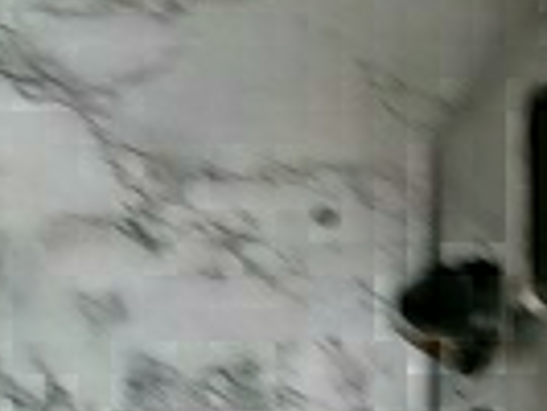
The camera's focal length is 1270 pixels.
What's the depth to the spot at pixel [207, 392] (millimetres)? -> 333
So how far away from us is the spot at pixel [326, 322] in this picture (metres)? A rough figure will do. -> 0.34
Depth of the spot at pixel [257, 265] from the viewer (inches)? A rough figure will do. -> 14
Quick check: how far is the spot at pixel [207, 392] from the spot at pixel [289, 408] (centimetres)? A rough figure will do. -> 2
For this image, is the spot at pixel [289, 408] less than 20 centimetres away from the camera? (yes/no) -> No.
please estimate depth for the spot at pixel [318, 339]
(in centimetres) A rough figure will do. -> 34
